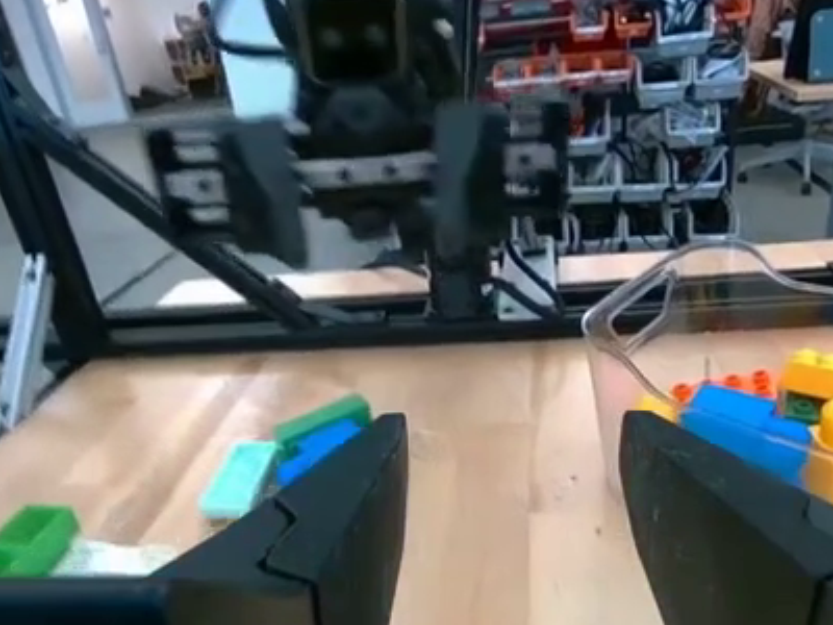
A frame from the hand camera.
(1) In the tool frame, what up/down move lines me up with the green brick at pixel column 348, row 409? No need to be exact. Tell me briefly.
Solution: It's 16cm down in the gripper's frame.
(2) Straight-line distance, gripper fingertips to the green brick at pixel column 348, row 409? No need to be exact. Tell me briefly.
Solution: It measures 35cm.
